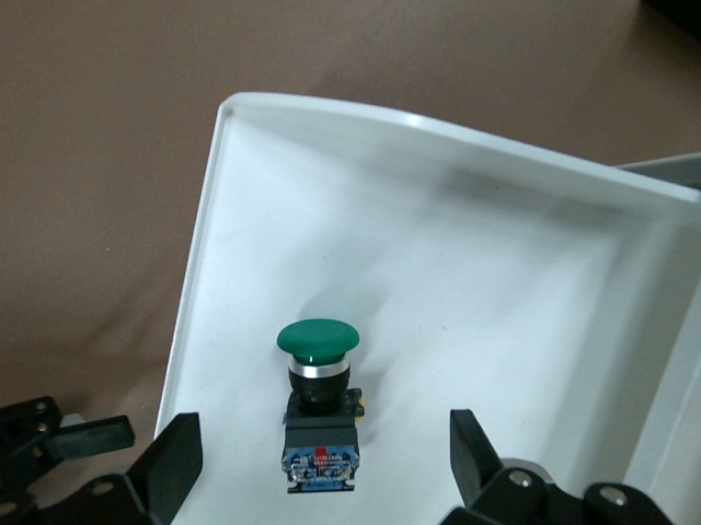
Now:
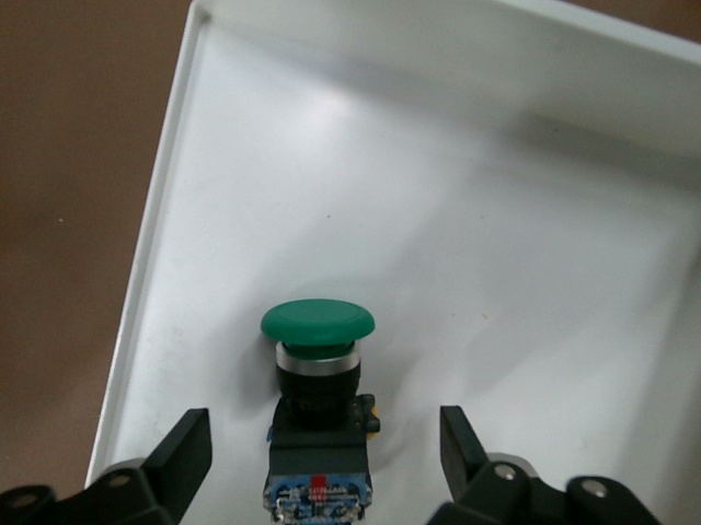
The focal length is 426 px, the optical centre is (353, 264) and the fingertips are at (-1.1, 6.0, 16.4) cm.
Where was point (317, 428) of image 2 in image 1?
[319, 413]
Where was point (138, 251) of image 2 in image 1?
[184, 287]
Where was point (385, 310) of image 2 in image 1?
[368, 324]
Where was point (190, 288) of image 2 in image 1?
[222, 312]
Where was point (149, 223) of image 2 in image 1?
[191, 266]
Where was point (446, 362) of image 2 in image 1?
[415, 363]
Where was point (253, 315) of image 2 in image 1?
[270, 330]
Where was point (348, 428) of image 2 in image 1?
[342, 413]
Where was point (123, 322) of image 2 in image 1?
[174, 339]
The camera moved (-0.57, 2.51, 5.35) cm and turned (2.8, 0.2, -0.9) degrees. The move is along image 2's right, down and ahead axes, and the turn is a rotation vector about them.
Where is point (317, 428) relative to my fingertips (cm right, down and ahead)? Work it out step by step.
In image 1: (319, 413)
Lens distortion: small
With the camera's turn undone = (319, 413) rotated by (-2.8, -0.2, 0.9) degrees = (314, 436)
Parallax in y = 436 - 428 = 8 px, too small to triangulate
Depth: about 14.6 cm
Right of the camera = (x - centre x) * depth / focal length = (317 - 353) * 14.6 / 426 = -1.2 cm
Down from the camera = (y - centre y) * depth / focal length = (428 - 264) * 14.6 / 426 = 5.6 cm
From the fingertips = (right, down, depth) - fingertips = (-1.2, 5.6, 14.6) - (-1.1, 6.0, 16.4) = (-0.1, -0.4, -1.8) cm
Is that point where the fingertips would close? yes
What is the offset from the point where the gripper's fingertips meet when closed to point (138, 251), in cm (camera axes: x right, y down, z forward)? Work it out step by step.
In image 1: (184, 287)
Lens distortion: small
With the camera's turn undone = (184, 287) rotated by (-2.8, -0.2, 0.9) degrees = (181, 305)
Parallax in y = 305 - 251 = 54 px
Pixels from centre = 305 - 264 = 41 px
Depth = (focal length * move down - pixels from centre * move ahead) / parallax = (426 * 2.51 - 41 * 5.35) / 54 = (1069.26 - 219.35) / 54 = 849.91 / 54 = 15.7 cm
Right of the camera = (x - centre x) * depth / focal length = (138 - 353) * 15.7 / 426 = -7.9 cm
Down from the camera = (y - centre y) * depth / focal length = (251 - 264) * 15.7 / 426 = -0.5 cm
From the fingertips = (right, down, depth) - fingertips = (-7.9, -0.5, 15.7) - (-1.1, 6.0, 16.4) = (-6.8, -6.5, -0.7) cm
Is that point where the fingertips would close? no
